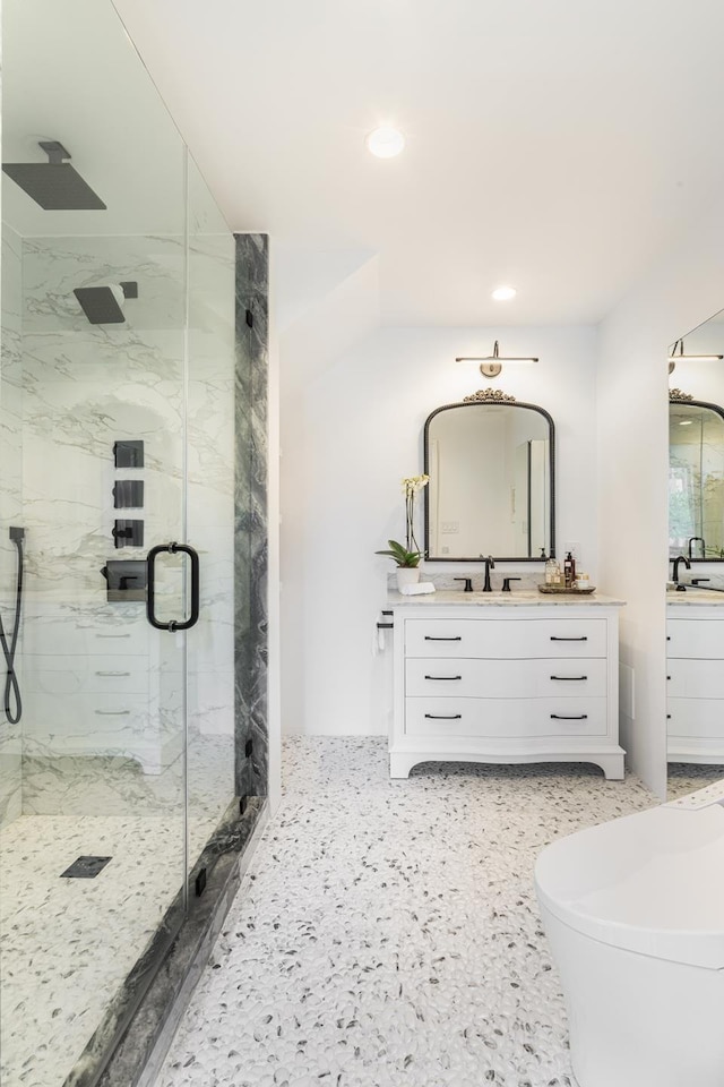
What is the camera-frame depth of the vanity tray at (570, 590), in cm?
300.6
